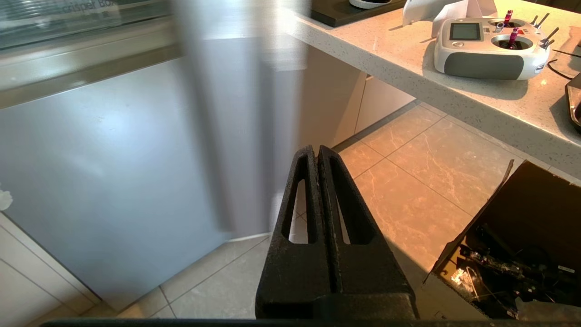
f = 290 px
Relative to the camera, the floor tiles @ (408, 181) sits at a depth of 140 centimeters.
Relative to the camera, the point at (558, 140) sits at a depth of 38 centimeters.
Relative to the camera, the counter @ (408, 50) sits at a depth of 54 centimeters.
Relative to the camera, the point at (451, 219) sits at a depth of 125 centimeters.
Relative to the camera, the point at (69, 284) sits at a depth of 86 centimeters.
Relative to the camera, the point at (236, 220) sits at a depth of 111 centimeters.
